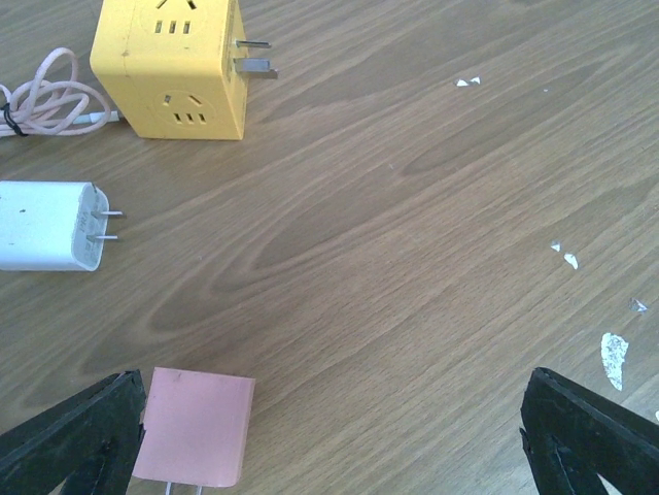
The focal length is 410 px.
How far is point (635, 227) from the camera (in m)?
0.223
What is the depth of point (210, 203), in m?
0.220
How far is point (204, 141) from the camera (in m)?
0.232
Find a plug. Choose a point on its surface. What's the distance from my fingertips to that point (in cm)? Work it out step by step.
Where the fingertips would meet: pixel (331, 396), depth ≈ 9.5 cm
Plug: pixel (54, 222), depth ≈ 18.5 cm
Ahead = object depth - fingertip depth = 18.5 - 9.5 = 9.0 cm
Right of the fingertips ≈ -12.8 cm
Down from the fingertips ≈ -4.8 cm
Total distance = sqrt(ahead^2 + right^2 + down^2) = sqrt(9.0^2 + (-12.8)^2 + (-4.8)^2) = 16.4 cm
